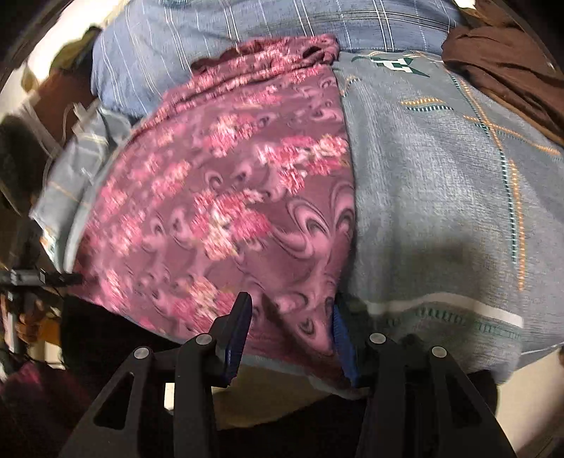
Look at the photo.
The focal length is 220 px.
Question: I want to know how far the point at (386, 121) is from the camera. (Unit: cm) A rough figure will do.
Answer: It's roughly 15 cm from the lens.

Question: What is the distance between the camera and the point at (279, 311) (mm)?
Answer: Depth: 112 mm.

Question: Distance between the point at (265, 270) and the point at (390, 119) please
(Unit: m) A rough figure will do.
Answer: ~0.16 m

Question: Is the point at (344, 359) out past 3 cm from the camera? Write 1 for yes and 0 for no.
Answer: 1

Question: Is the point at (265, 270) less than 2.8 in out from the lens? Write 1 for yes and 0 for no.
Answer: 0

